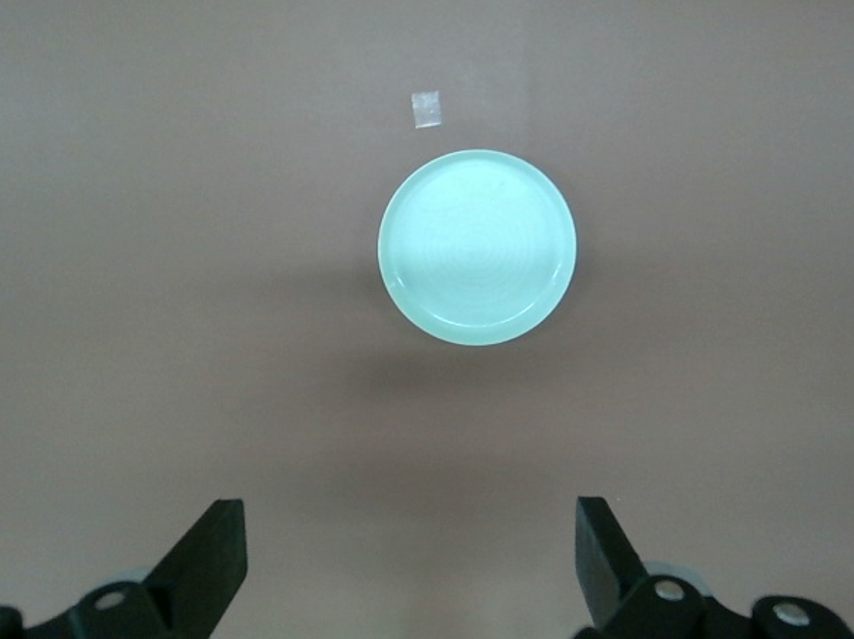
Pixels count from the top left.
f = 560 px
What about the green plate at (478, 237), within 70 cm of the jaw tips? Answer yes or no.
yes

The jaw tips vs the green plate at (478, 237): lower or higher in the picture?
lower

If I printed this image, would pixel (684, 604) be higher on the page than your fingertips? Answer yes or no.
no

